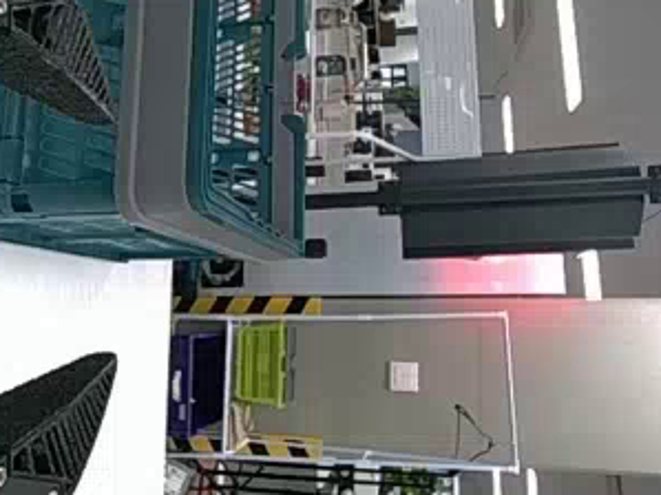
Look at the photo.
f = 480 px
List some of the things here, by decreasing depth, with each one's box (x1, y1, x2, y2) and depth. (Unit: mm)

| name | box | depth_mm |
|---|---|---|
| purple plastic crate | [168, 334, 225, 438] | 1979 |
| lime green crate | [234, 320, 292, 409] | 1954 |

